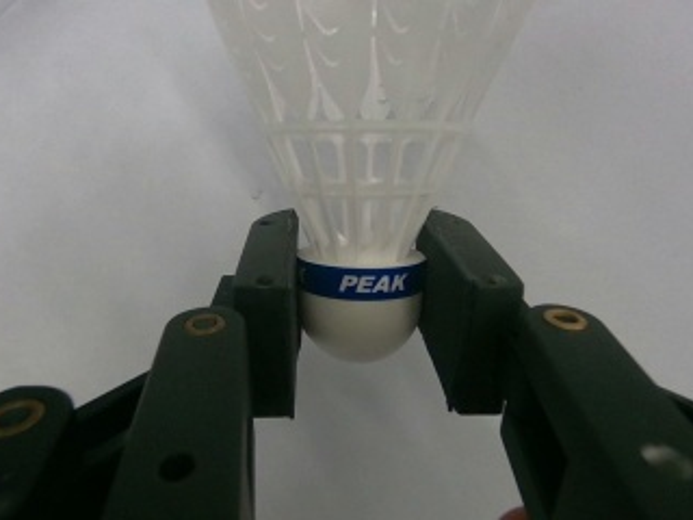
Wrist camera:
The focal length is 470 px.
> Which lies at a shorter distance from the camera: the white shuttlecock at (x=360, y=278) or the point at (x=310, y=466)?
white shuttlecock at (x=360, y=278)
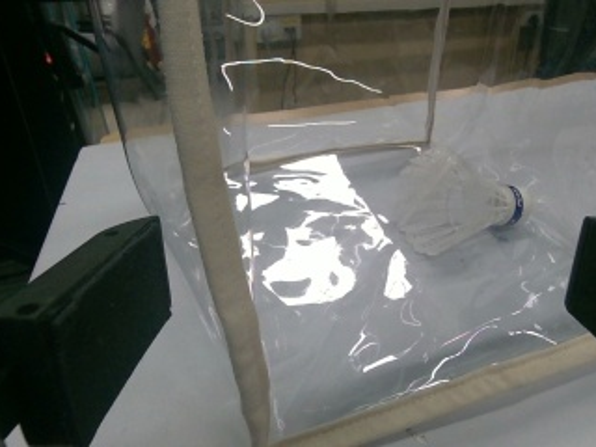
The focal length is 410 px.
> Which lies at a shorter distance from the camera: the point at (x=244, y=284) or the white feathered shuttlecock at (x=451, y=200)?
point at (x=244, y=284)
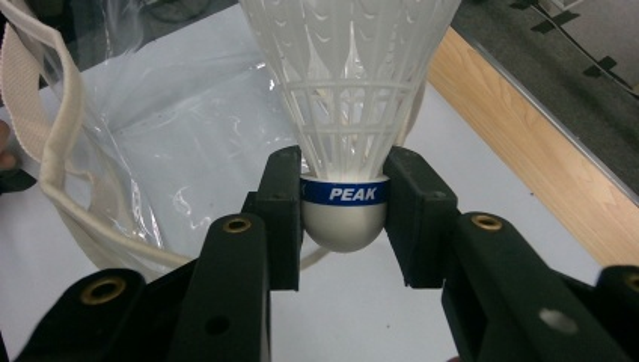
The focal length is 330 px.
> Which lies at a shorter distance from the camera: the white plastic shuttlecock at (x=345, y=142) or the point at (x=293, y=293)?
white plastic shuttlecock at (x=345, y=142)
